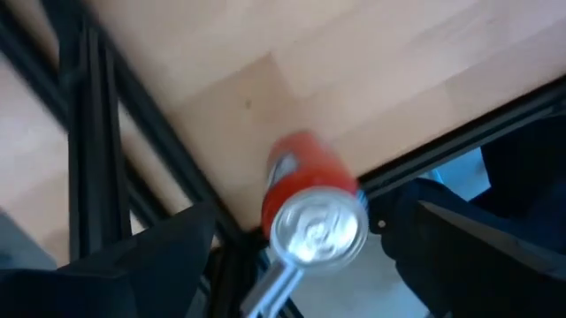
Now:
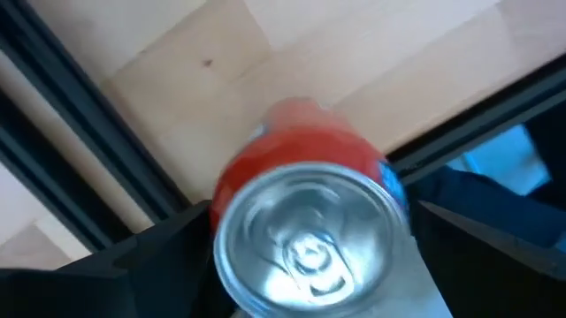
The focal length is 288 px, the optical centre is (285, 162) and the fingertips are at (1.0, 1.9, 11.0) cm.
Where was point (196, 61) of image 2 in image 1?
[240, 102]
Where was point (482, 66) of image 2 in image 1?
[433, 119]
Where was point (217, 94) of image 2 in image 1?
[252, 125]
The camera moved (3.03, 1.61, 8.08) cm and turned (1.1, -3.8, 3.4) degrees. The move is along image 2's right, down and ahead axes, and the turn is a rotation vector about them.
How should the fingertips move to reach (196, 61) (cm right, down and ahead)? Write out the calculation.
In image 1: (240, 102)
Lens distortion: small
Without the rotation = (240, 102) rotated by (-1.1, 3.8, -3.4) degrees = (256, 110)
Parallax in x = 256 − 196 = 60 px
Pixels from centre = 256 − 285 = -29 px
Depth = (focal length × move right − pixels from centre × move ahead) ÷ parallax = (288 × 3.03 − (-29) × 8.08) ÷ 60 = (872.64 − (-234.32)) ÷ 60 = 1106.96 ÷ 60 = 18.4 cm
Right of the camera = (x − centre x) × depth ÷ focal length = (196 − 285) × 18.4 ÷ 288 = -5.7 cm
Down from the camera = (y − centre y) × depth ÷ focal length = (61 − 162) × 18.4 ÷ 288 = -6.5 cm
From the fingertips = (right, down, depth) − fingertips = (-5.7, -6.5, 18.4) − (1.0, 1.9, 11.0) = (-6.7, -8.4, 7.4) cm
If I closed now, would that point be between the fingertips? no
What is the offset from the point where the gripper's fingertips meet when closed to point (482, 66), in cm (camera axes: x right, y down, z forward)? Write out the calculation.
In image 1: (433, 119)
Lens distortion: small
Without the rotation = (433, 119) rotated by (-1.1, 3.8, -3.4) degrees = (455, 114)
Parallax in y = 114 − 66 = 48 px
Pixels from centre = 114 − 162 = -48 px
Depth = (focal length × move down − pixels from centre × move ahead) ÷ parallax = (288 × 1.61 − (-48) × 8.08) ÷ 48 = (463.68 − (-387.84)) ÷ 48 = 851.52 ÷ 48 = 17.7 cm
Right of the camera ≈ 12.3 cm
Down from the camera ≈ -6.0 cm
From the fingertips = (right, down, depth) − fingertips = (12.3, -6.0, 17.7) − (1.0, 1.9, 11.0) = (11.3, -7.9, 6.7) cm
If I closed now, would that point be between the fingertips? no
